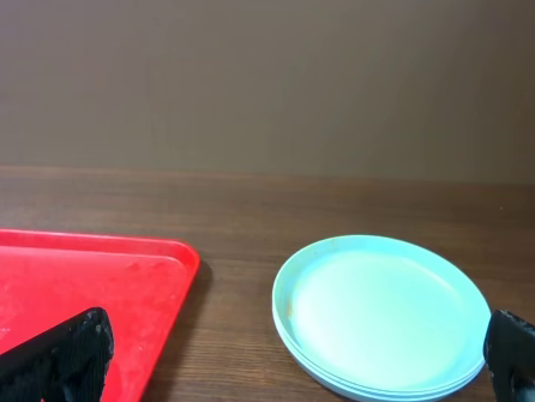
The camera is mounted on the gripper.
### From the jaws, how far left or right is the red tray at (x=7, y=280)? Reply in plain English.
My estimate is 28.5 cm left.

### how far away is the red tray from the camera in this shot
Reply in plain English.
I'd estimate 37.5 cm.

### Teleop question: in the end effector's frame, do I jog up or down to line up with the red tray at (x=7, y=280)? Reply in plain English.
Move down.

